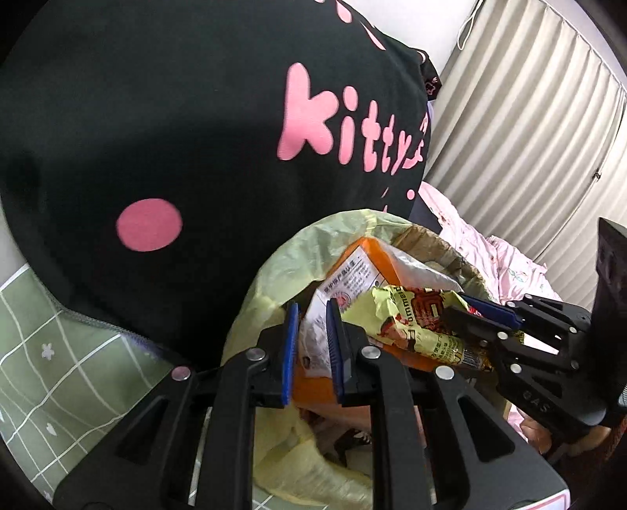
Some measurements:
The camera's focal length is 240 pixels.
- I want to know how far pixel column 313, row 182 is from the camera. [centimetres] Round it.
- 17cm
- Which of these two is further from the camera: pixel column 431, row 384, pixel column 163, row 357?
- Pixel column 163, row 357
- Is pixel column 474, row 146 more distant from the camera than 100cm?
- Yes
- Camera distance of pixel column 433, row 333? [centimetres] Round it.
- 14cm
- Checking: how far is pixel column 163, row 357 from pixel column 313, row 182? [centimetres] Round it.
- 18cm
- Compare the depth of pixel column 343, row 123 and pixel column 486, row 279. Which is farther?
- Pixel column 486, row 279
- Work out how far pixel column 431, row 384 is from pixel column 474, row 146. [centimetres] Round it.
- 183cm
